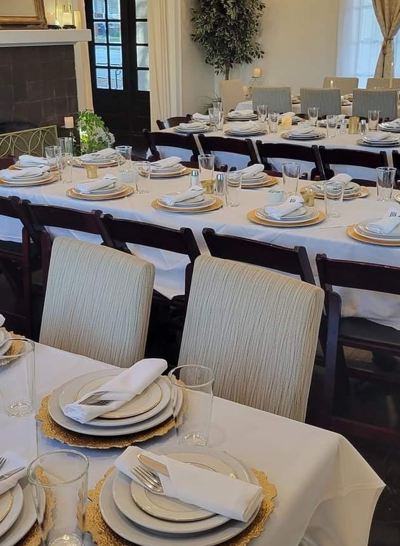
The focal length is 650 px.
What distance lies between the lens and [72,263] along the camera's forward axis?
1843mm

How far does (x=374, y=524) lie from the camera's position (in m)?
1.94

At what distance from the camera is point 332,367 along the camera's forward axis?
7.03ft

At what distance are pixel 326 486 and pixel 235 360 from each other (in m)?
0.43

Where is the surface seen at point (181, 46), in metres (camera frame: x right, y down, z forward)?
(-0.22, -2.61, 7.55)

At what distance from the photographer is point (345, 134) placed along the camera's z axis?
14.3 feet

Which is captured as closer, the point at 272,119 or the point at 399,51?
the point at 272,119

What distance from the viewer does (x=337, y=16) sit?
24.4 ft

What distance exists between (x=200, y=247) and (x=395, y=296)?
80cm

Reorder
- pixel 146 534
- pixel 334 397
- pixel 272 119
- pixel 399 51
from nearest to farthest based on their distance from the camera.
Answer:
pixel 146 534
pixel 334 397
pixel 272 119
pixel 399 51

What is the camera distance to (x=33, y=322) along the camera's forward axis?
3102mm

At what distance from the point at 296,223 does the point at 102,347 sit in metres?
1.04

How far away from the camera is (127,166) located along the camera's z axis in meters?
3.47

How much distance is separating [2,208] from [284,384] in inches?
71.6

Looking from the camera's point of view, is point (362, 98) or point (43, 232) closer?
point (43, 232)

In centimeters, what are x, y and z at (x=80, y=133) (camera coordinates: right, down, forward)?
(-88, -103, 482)

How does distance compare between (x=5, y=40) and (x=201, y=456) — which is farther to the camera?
(x=5, y=40)

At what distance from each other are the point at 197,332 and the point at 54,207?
1185 millimetres

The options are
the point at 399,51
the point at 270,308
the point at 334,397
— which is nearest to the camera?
the point at 270,308

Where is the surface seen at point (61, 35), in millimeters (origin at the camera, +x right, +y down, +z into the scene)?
(-1186, -2041, 5605)

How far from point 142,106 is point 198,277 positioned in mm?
7161

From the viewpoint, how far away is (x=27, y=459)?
3.81 ft

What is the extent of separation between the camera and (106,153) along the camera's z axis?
363 cm
